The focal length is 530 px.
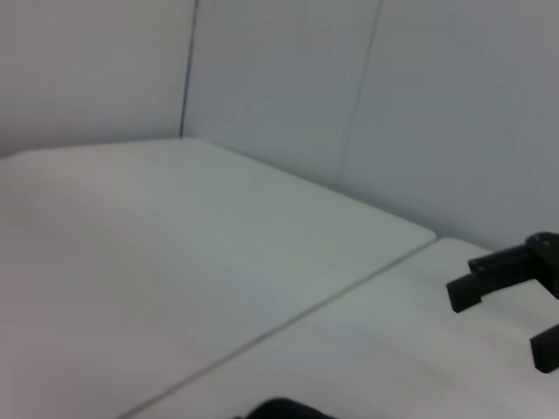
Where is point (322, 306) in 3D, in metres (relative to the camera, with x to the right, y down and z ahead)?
(0.054, 0.103, 0.581)

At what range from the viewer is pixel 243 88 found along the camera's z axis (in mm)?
1047

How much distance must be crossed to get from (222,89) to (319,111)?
0.734ft

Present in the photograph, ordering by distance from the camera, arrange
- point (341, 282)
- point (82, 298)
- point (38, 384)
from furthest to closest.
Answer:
point (341, 282) → point (82, 298) → point (38, 384)

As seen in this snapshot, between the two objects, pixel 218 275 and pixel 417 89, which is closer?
pixel 218 275

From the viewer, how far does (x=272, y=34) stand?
98.6cm

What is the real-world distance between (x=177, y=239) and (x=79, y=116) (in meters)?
0.413

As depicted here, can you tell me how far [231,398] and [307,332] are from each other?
13.0 cm

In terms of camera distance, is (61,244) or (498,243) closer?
(61,244)

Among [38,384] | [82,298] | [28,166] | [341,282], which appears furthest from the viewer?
[28,166]

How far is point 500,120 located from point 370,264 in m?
0.312

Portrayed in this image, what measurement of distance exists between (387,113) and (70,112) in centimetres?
54.6

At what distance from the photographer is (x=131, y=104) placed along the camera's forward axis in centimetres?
102.0

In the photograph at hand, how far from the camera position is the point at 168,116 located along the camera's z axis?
109.6 centimetres

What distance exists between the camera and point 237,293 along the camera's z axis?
0.572m

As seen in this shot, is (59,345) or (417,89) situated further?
(417,89)

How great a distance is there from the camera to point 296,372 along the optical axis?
0.465 m

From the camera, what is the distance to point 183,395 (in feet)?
1.360

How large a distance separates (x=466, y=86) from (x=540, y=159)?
152 mm

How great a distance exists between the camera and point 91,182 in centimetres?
80.6

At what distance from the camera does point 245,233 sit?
0.726 metres

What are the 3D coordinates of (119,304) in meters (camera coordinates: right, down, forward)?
(-0.148, 0.088, 0.515)

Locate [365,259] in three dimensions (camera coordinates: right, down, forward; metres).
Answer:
(0.124, 0.064, 0.719)
